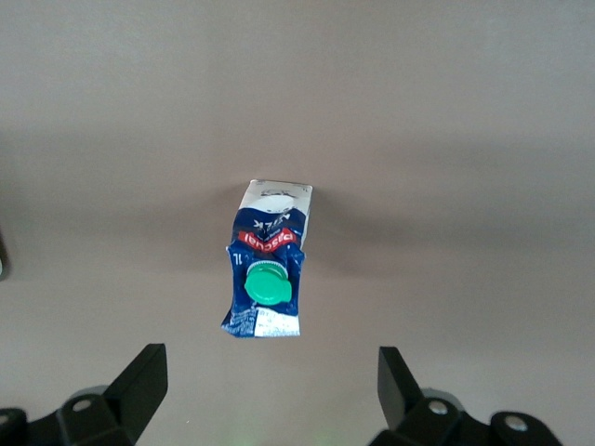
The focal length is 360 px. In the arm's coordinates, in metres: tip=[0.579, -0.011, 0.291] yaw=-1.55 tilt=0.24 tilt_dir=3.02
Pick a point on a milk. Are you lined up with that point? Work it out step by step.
Milk: at (270, 270)
Going straight down, the gripper lands at: (289, 246)
Gap right in the image: about -0.014 m
Gap up in the image: about -0.012 m
Image right, in the arm's axes = (cos(yaw), sin(yaw)) = (cos(-1.55), sin(-1.55)) = (0.021, -1.000)
Image up, in the arm's axes = (-sin(yaw), cos(yaw)) = (1.000, 0.021)
Move = gap right * image right + gap up * image up = -0.014 * (0.021, -1.000) + (-0.012) * (1.000, 0.021) = (-0.012, 0.014) m
Target = tip + move = (0.579, -0.011) + (-0.012, 0.014) = (0.567, 0.003) m
Length of the move = sqrt((-0.012)^2 + 0.014^2) = 0.018 m
Lined up (within 0.02 m)? 0.018 < 0.02, so yes
